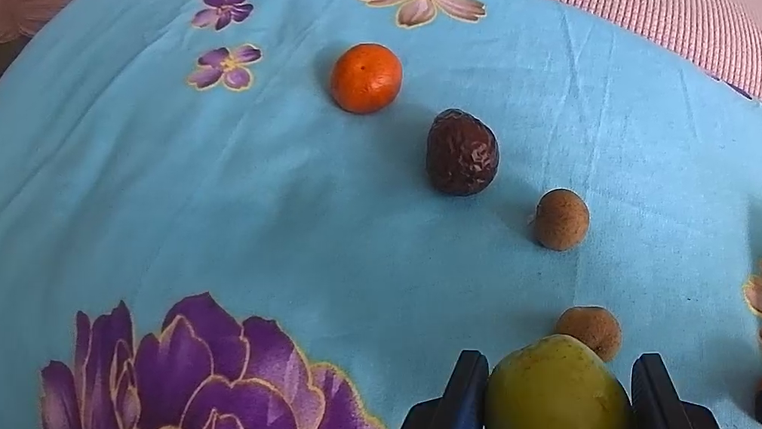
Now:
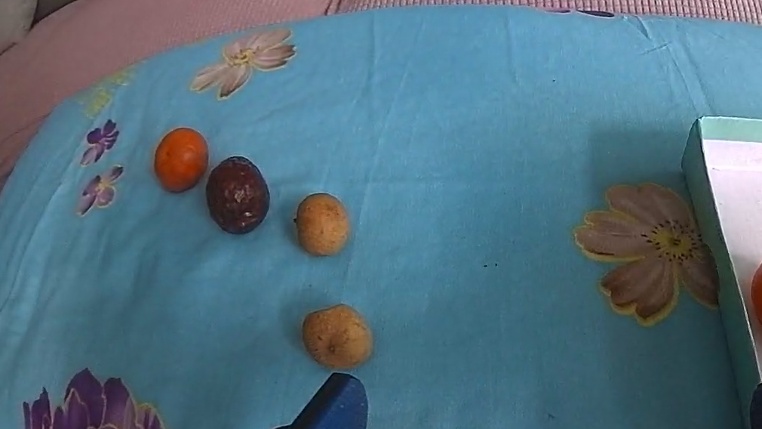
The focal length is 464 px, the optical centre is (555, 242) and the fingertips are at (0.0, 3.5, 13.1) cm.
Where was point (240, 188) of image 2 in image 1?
[488, 153]
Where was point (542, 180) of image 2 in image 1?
[720, 236]
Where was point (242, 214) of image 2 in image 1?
[476, 178]
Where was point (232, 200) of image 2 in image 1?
[477, 163]
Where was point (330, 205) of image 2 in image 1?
[584, 207]
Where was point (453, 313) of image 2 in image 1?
[668, 332]
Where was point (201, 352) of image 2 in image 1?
[404, 315]
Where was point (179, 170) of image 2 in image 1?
[370, 91]
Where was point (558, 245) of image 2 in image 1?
[733, 295]
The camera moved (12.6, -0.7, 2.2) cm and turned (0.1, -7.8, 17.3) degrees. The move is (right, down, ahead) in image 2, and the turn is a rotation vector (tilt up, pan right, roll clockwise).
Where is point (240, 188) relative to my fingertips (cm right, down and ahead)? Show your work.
Match in image 1: (488, 153)
Lens distortion: too large to triangulate
Depth by eye: about 17.0 cm
Right of the camera: about -13.9 cm
Down from the camera: about -2.4 cm
From the fingertips = (right, down, depth) - fingertips = (-13.9, -2.4, 17.0) - (0.0, 3.5, 13.1) = (-13.9, -5.9, 3.9) cm
Between the fingers? no
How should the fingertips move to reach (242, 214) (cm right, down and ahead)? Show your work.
Match in image 1: (476, 178)
Lens distortion: too large to triangulate
Depth by eye: about 17.3 cm
Right of the camera: about -14.0 cm
Down from the camera: about -1.3 cm
From the fingertips = (right, down, depth) - fingertips = (-14.0, -1.3, 17.3) - (0.0, 3.5, 13.1) = (-14.0, -4.8, 4.2) cm
Between the fingers? no
